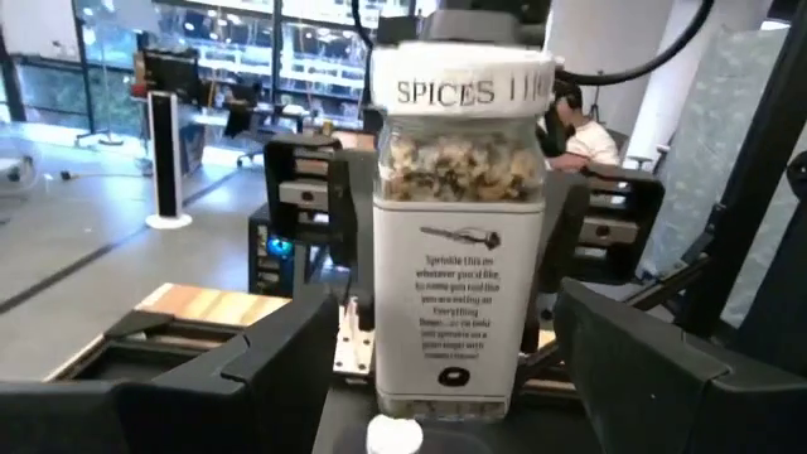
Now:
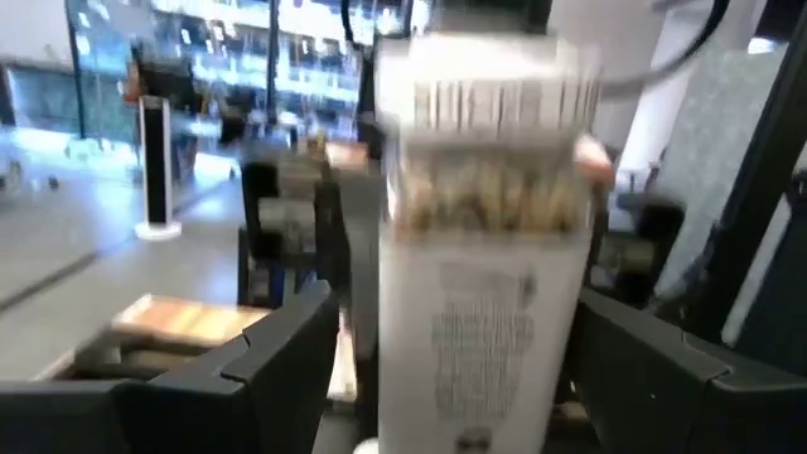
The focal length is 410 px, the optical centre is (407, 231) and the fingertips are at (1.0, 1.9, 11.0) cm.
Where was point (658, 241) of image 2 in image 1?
[641, 215]
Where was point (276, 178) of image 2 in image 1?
[293, 160]
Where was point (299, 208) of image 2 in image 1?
[314, 190]
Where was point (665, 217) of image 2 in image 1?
[645, 192]
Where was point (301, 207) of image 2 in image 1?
[316, 189]
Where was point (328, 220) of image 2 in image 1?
[339, 195]
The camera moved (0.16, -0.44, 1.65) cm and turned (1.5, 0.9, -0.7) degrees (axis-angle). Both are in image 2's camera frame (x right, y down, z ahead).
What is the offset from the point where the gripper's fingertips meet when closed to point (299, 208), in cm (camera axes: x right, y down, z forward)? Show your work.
Same point in image 1: (314, 190)
Lens distortion: small
Corrected for the turn = (314, 190) rotated by (-1.5, -0.9, 0.7) degrees = (308, 200)
Disparity in x = 308 - 299 = 9 px, too small to triangulate
Depth ≈ 17.8 cm
Right of the camera = (x - centre x) × depth / focal length = (299 - 407) × 17.8 / 410 = -4.7 cm
Down from the camera = (y - centre y) × depth / focal length = (208 - 231) × 17.8 / 410 = -1.0 cm
Offset = (right, down, depth) - fingertips = (-4.7, -1.0, 17.8) - (1.0, 1.9, 11.0) = (-5.7, -2.9, 6.8) cm
If I closed now, would that point be between the fingertips? no
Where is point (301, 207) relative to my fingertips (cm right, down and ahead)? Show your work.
Same point in image 1: (316, 189)
Lens distortion: small
Corrected for the turn = (316, 189) rotated by (-1.5, -0.9, 0.7) degrees = (310, 199)
Disparity in x = 310 - 301 = 9 px, too small to triangulate
Depth ≈ 17.7 cm
Right of the camera = (x - centre x) × depth / focal length = (301 - 407) × 17.7 / 410 = -4.6 cm
Down from the camera = (y - centre y) × depth / focal length = (207 - 231) × 17.7 / 410 = -1.0 cm
Offset = (right, down, depth) - fingertips = (-4.6, -1.0, 17.7) - (1.0, 1.9, 11.0) = (-5.6, -2.9, 6.7) cm
If I closed now, would that point be between the fingertips? no
